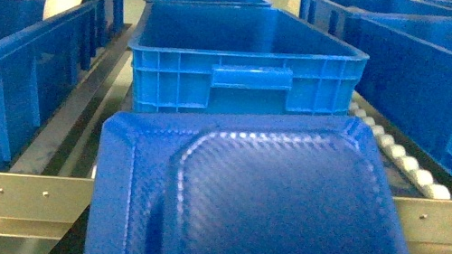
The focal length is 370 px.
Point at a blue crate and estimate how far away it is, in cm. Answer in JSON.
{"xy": [175, 40], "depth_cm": 87.1}
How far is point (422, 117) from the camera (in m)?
0.58
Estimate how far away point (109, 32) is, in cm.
111.1
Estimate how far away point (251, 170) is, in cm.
7.7
